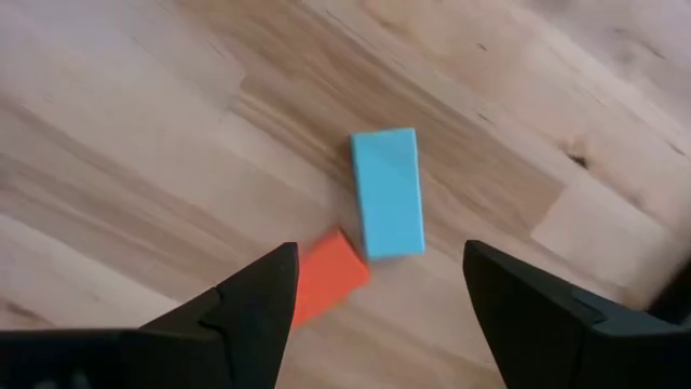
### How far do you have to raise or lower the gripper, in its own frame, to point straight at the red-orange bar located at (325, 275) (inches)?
1.7 down

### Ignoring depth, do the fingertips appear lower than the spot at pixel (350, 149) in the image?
yes

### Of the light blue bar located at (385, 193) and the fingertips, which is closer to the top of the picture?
the light blue bar located at (385, 193)

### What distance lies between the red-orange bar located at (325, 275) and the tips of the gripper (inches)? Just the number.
2.9

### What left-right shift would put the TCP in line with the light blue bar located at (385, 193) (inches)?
0.2 right

